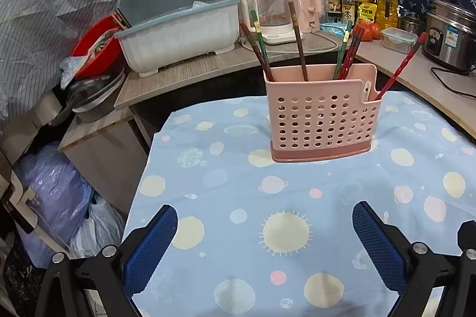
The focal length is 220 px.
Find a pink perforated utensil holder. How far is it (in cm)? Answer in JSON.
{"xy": [324, 120], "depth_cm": 31.1}
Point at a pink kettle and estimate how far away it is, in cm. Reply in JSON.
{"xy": [306, 1], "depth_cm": 69.0}
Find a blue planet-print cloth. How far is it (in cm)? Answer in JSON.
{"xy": [298, 246], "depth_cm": 24.9}
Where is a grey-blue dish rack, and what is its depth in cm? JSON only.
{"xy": [179, 22], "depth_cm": 51.7}
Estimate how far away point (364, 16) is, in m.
0.837
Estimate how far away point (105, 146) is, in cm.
60.0
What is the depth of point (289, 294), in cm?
20.1
